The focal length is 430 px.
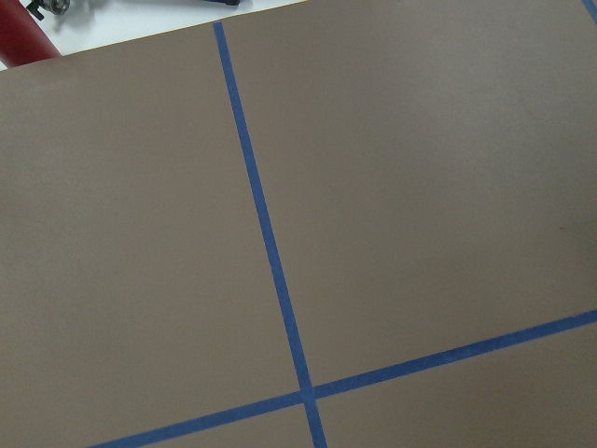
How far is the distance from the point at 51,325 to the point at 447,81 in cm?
44.3

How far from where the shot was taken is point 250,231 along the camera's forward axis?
40.1 cm

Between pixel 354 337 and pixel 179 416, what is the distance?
0.157 m

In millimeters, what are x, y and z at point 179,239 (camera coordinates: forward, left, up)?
(401, 111, -12)

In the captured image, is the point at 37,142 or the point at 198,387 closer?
the point at 198,387

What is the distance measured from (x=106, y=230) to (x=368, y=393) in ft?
0.909

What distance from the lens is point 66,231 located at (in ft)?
1.337

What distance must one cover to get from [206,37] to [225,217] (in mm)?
210

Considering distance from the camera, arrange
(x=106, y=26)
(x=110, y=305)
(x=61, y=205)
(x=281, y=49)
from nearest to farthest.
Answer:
1. (x=110, y=305)
2. (x=61, y=205)
3. (x=281, y=49)
4. (x=106, y=26)

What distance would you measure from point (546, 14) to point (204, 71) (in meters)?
0.374

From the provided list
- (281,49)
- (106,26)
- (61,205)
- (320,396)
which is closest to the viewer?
(320,396)

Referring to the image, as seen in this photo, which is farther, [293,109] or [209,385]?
[293,109]

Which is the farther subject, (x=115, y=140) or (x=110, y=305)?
(x=115, y=140)

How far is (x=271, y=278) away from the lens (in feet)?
1.270

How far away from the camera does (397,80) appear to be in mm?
448

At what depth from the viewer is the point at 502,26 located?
1.526 ft

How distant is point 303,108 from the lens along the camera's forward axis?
17.37 inches

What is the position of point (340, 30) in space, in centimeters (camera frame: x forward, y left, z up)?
(47.1, -4.5, 21.3)

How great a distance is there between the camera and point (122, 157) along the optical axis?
43.0 cm

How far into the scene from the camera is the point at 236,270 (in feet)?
1.282

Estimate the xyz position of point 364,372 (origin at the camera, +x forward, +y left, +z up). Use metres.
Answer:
(0.360, -0.054, -0.121)

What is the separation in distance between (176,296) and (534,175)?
349 mm

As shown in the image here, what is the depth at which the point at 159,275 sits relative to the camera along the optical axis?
0.391 meters
